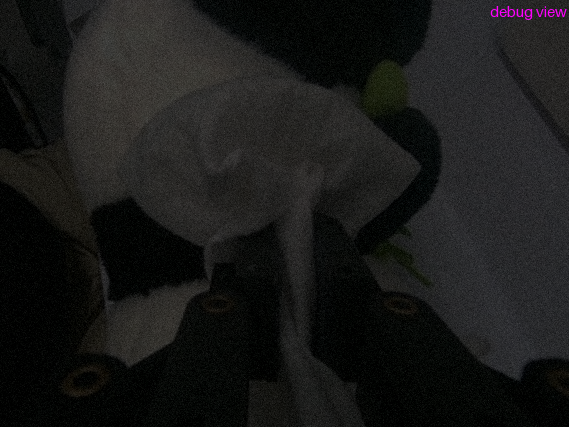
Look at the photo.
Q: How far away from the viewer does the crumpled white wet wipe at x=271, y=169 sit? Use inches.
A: The camera is 3.6 inches from the crumpled white wet wipe at x=271, y=169.
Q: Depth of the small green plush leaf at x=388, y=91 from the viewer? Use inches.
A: 4.3 inches, roughly.
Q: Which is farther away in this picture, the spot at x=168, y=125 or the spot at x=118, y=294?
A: the spot at x=118, y=294
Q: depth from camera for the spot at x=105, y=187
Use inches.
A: 4.6 inches.
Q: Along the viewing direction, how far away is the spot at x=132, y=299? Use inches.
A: Approximately 4.5 inches.
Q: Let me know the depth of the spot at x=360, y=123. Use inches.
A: Estimated at 3.8 inches.
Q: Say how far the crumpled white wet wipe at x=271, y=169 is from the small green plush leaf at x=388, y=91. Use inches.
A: The distance is about 1.7 inches.
